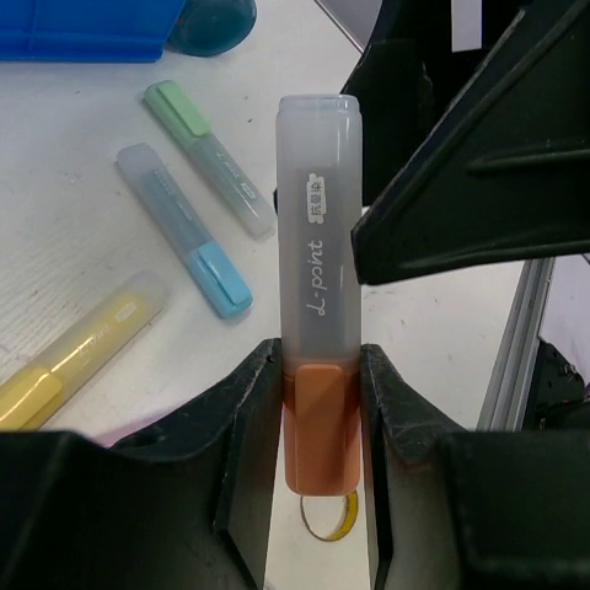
<question>Do you know how wide the orange highlighter is?</question>
<answer>2 centimetres</answer>
<question>Compute the real length of the orange highlighter.</question>
<answer>11 centimetres</answer>
<question>How much distance separates the camera from the orange highlighter?</question>
<answer>13 centimetres</answer>
